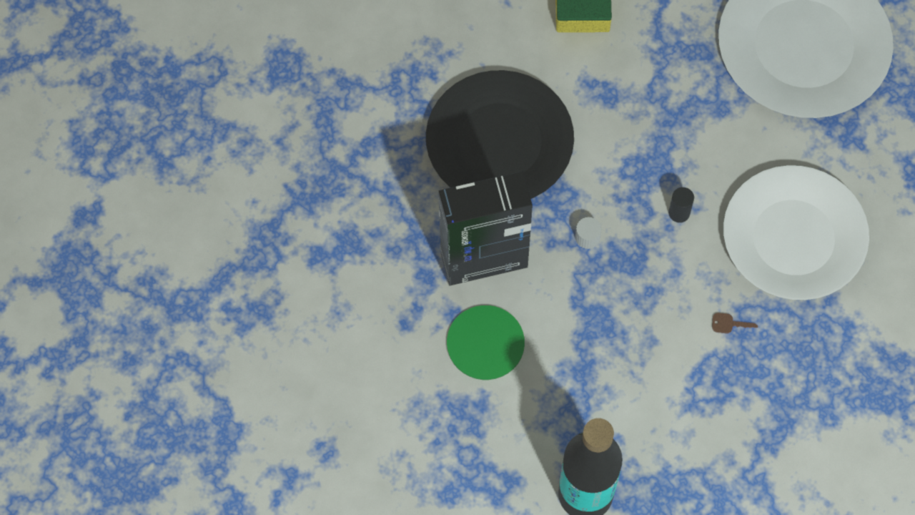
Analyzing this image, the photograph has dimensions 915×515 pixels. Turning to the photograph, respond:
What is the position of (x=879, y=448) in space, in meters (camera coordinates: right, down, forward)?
(0.462, 0.209, 2.156)

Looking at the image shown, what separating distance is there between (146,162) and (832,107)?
0.800m

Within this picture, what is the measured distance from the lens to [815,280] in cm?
221.8

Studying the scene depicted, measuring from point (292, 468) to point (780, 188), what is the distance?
2.104ft

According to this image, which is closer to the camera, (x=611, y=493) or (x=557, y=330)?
(x=611, y=493)

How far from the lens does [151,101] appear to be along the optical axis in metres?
2.317

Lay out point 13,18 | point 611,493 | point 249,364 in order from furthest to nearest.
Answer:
point 13,18, point 249,364, point 611,493

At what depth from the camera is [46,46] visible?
2.344 metres

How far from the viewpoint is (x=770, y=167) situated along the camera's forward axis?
2.281 metres

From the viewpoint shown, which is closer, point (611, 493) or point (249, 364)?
point (611, 493)

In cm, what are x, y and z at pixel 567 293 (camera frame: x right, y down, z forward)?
(12.4, 4.1, 222.5)

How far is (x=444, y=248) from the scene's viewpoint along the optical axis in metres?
2.175

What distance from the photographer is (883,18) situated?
2336mm

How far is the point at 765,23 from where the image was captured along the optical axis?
2346mm

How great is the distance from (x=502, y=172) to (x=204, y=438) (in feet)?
1.504

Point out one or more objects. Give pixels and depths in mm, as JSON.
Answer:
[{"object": "cylinder", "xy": [681, 204], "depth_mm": 2214}, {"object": "cap", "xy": [587, 232], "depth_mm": 2224}]

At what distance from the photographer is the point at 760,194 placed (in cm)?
225.6

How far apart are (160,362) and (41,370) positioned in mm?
133
